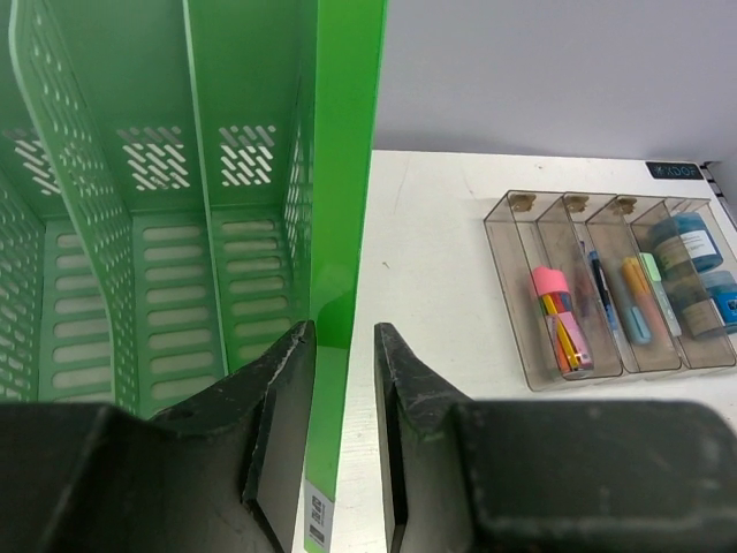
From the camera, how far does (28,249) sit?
1.328 ft

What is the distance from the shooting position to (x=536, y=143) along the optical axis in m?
0.66

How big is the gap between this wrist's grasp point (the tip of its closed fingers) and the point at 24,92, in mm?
212

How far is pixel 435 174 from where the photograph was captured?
0.61 meters

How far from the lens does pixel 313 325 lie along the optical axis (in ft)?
0.48

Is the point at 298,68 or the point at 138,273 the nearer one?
the point at 298,68

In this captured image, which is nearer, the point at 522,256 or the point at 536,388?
the point at 536,388

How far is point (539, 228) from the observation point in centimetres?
60.3

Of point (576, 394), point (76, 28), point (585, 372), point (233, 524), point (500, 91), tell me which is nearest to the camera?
point (233, 524)

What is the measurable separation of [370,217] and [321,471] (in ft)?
1.32

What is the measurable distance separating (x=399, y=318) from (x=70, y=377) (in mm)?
320

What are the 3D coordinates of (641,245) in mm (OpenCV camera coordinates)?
(395, -49, 627)

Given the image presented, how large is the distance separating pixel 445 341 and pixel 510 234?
0.18 m

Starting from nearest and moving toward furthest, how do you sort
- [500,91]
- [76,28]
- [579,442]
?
[579,442] → [76,28] → [500,91]

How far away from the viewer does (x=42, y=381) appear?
0.39 metres

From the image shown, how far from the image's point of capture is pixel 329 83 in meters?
0.11

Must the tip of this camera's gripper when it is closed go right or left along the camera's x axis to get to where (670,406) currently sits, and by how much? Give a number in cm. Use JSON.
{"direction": "right", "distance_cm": 2.9}

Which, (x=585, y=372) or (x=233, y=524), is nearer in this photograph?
(x=233, y=524)

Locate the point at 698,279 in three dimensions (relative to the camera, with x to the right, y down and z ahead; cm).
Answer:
(42.1, -0.2, 55.6)

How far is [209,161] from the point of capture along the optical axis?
40.7cm

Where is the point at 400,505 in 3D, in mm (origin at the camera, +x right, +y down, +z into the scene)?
(5, 30, 61)

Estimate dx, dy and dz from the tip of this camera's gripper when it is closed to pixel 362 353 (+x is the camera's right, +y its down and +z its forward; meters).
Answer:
(0.008, 0.059, 0.326)

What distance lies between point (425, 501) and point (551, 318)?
19.60 inches

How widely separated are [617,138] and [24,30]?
719mm

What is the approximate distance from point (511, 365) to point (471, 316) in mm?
71

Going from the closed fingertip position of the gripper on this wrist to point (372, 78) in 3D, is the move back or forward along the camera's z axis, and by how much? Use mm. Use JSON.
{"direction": "back", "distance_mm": 40}

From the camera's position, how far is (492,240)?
578 mm
